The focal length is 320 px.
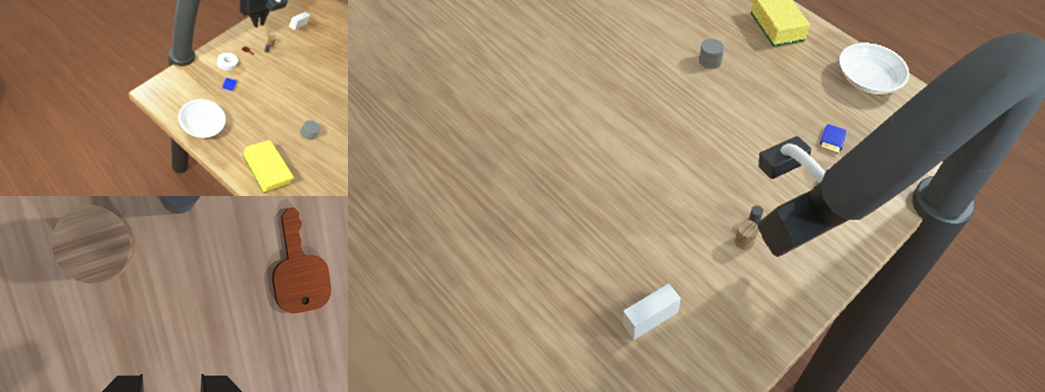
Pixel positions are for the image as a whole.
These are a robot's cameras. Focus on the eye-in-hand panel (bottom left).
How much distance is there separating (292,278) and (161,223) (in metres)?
0.067

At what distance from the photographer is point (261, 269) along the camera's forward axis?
15.5cm

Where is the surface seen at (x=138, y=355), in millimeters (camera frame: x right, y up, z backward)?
(-17, -30, -158)

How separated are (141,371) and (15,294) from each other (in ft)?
0.229

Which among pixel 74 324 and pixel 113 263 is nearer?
pixel 113 263

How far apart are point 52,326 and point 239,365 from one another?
93 mm

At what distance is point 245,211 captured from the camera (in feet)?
0.494

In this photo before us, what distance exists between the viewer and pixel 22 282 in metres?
0.152

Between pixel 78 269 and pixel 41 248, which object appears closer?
pixel 78 269

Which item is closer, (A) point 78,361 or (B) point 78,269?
(B) point 78,269

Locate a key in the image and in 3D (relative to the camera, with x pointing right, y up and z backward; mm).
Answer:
(300, 272), at (59, 10, -152)

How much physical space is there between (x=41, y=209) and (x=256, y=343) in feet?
0.392

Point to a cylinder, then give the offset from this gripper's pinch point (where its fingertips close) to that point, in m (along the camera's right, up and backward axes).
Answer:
[93, 245], offset (-0.029, 0.046, -0.020)

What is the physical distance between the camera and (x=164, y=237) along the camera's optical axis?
0.151 meters

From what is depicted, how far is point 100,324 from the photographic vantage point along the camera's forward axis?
0.511 ft

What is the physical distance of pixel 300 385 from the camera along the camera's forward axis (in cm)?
16.3

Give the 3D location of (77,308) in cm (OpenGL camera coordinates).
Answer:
(-4.6, -0.7, -15.4)

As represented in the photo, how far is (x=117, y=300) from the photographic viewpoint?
6.08 inches

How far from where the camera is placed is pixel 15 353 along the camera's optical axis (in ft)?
0.513
